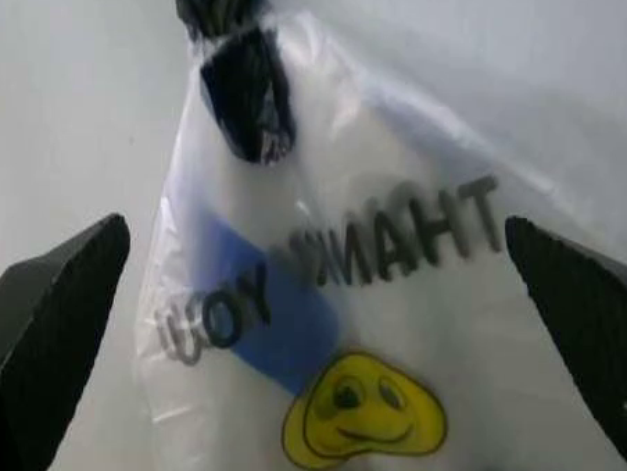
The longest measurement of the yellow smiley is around 3.8 in.
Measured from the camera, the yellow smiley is 11.9 in away.
